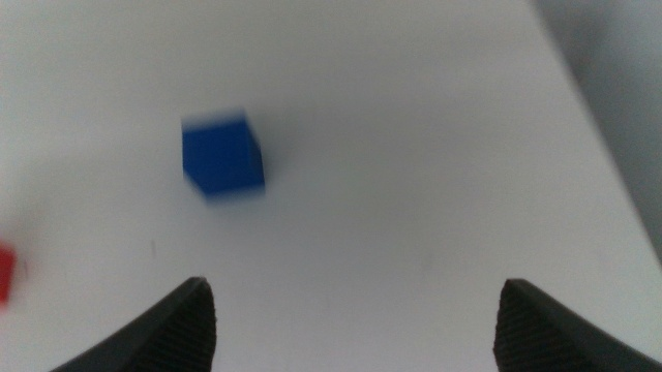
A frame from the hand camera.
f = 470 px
From the gripper, is the blue cube at pixel [221, 154] toward the right or left edge of the image?
1) left
2) right
Answer: 1)
In the photo, is the blue cube at pixel [221, 154] further right or further left than the red cube at pixel [7, 256]?
1) right
2) left
Answer: 1)
Is the gripper's fingertip position past the red cube at pixel [7, 256] after moving 30 centimetres forward?
1) No
2) Yes
Answer: 2)
